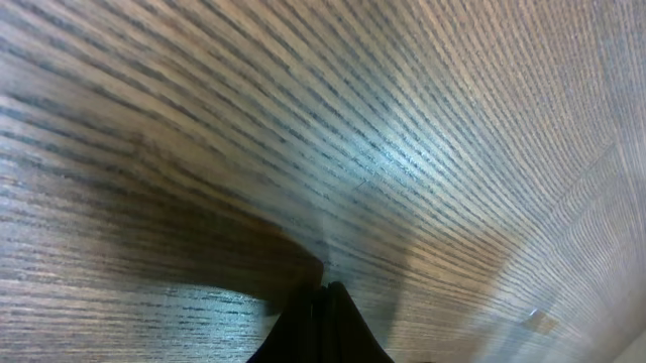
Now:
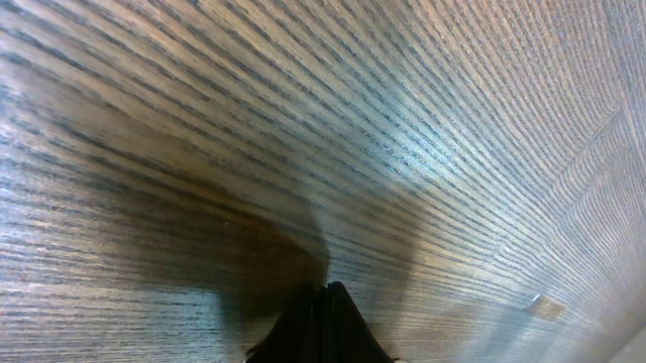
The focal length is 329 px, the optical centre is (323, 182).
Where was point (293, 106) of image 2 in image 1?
[347, 145]
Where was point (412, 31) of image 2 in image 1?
[446, 84]
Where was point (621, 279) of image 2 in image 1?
[610, 296]
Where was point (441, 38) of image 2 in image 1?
[468, 89]
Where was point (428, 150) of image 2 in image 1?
[449, 180]
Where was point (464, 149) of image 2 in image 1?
[480, 179]
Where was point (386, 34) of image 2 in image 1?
[425, 87]
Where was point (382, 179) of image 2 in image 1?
[410, 205]
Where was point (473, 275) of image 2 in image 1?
[479, 290]
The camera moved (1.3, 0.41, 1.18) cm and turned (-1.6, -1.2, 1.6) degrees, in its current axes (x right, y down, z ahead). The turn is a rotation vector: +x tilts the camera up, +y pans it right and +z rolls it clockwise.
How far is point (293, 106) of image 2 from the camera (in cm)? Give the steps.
Same point in image 1: (347, 145)
Lens distortion: small
Corrected for the turn = (347, 145) rotated by (1.6, 1.2, -1.6) degrees = (353, 135)
Disparity in x = 353 - 293 = 60 px
Pixels from centre = 353 - 323 = 30 px
Depth = (focal length · move right - pixels from centre · move ahead) / disparity = (329 · 1.3 - 30 · 1.18) / 60 = (427.7 - 35.4) / 60 = 392.3 / 60 = 6.5 cm
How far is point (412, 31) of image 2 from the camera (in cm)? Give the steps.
Same point in image 1: (446, 84)
Lens distortion: small
Corrected for the turn = (446, 84) rotated by (1.6, 1.2, -1.6) degrees = (452, 70)
Disparity in x = 452 - 412 = 40 px
Pixels from centre = 452 - 323 = 129 px
Depth = (focal length · move right - pixels from centre · move ahead) / disparity = (329 · 1.3 - 129 · 1.18) / 40 = (427.7 - 152.22) / 40 = 275.48 / 40 = 6.9 cm
